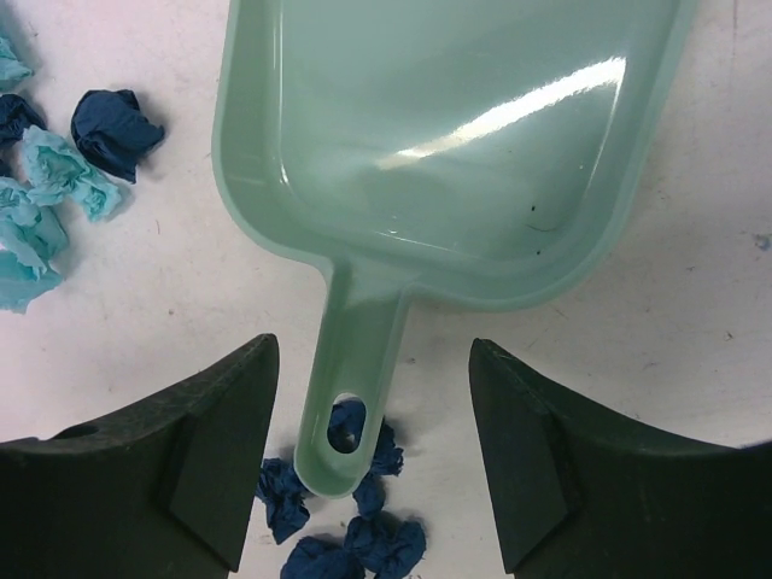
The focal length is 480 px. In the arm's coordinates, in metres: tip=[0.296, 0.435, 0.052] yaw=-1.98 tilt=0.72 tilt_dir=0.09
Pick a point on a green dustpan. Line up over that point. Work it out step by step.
Green dustpan: pixel (440, 150)
Spot straight below the gripper: (385, 338)
Error right in the picture ≈ 0.008 m
Error up in the picture ≈ 0.061 m
Picture right, in the arm's axes = (cos(yaw), sin(yaw)) = (cos(-1.98), sin(-1.98)) = (-0.398, -0.917)
Picture up, in the arm's axes = (-sin(yaw), cos(yaw)) = (0.917, -0.398)
Move = error right · picture right + error up · picture up = 0.008 · (-0.398, -0.917) + 0.061 · (0.917, -0.398) = (0.053, -0.032) m
Goal = tip + move = (0.296, 0.435) + (0.053, -0.032) = (0.349, 0.403) m
Length of the move = √(0.053² + (-0.032)²) = 0.062 m
Already lined up (within 0.02 m)? 0.062 ≥ 0.02, so no
